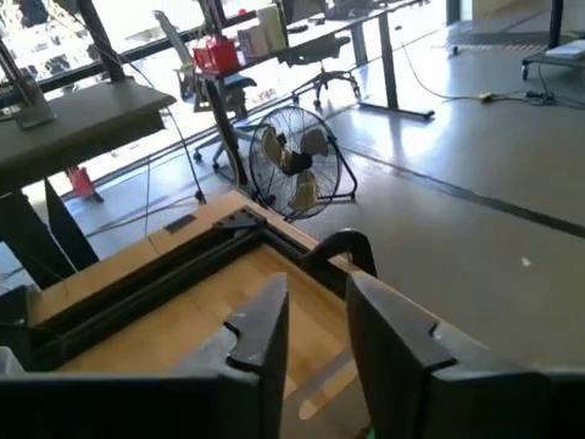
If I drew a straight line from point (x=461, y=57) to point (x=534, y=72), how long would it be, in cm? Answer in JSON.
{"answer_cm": 86.4}
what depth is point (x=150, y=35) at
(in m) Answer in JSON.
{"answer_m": 2.994}
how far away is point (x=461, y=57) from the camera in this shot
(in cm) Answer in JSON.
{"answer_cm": 386.3}
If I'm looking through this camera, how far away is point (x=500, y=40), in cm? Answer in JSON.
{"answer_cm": 378.7}
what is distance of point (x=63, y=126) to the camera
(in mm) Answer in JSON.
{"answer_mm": 784}
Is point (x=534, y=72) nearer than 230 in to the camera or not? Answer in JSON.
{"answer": true}
